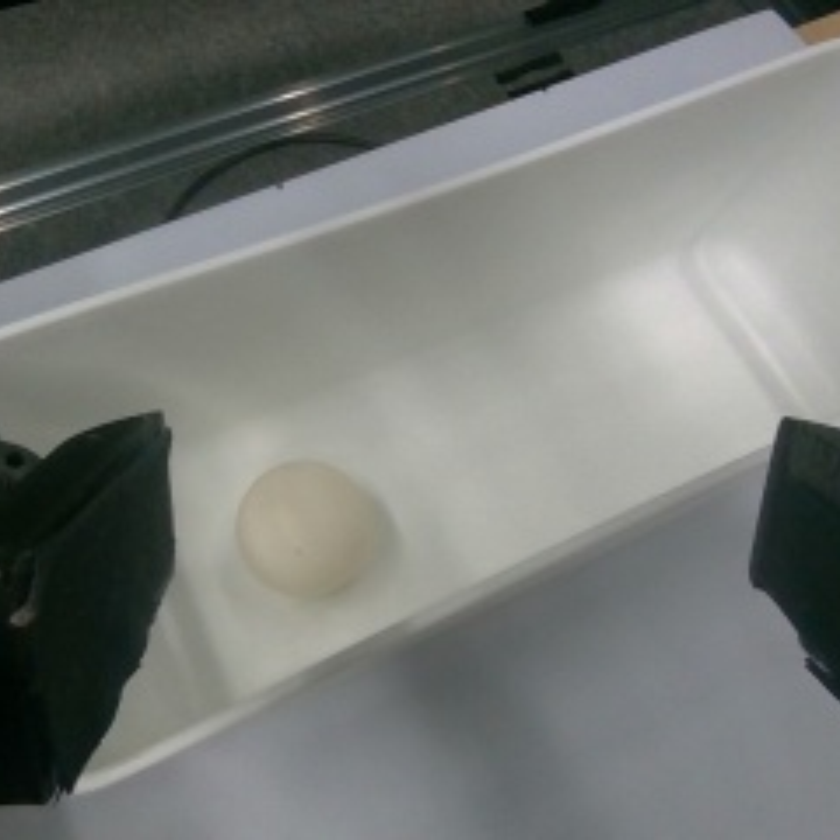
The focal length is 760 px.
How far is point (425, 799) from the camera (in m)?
0.221
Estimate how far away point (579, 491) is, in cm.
25.7
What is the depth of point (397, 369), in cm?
26.8
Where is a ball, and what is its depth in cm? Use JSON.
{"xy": [306, 526], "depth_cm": 24.7}
